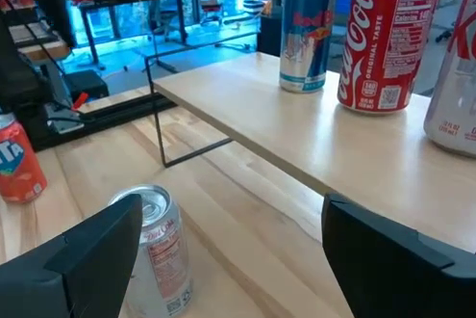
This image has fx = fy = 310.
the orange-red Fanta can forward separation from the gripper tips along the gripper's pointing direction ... 30.1 cm
